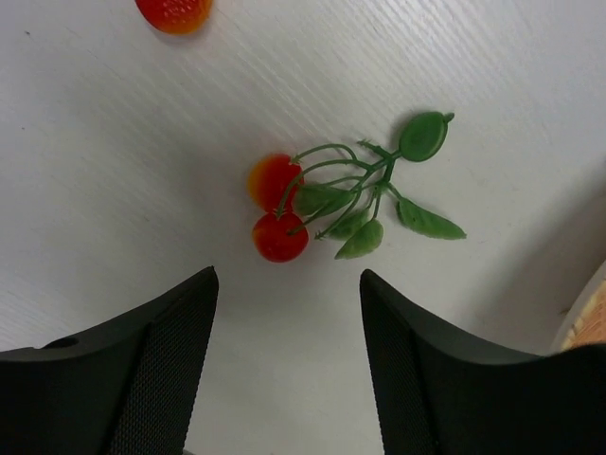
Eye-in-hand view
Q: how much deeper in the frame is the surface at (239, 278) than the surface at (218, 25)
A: About 5.4 cm
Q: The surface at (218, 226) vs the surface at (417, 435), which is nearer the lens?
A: The surface at (417, 435)
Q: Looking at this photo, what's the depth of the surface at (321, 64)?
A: About 14.7 cm
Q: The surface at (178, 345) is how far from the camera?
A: About 10.4 cm
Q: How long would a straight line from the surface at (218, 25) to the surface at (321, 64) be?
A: About 4.2 cm
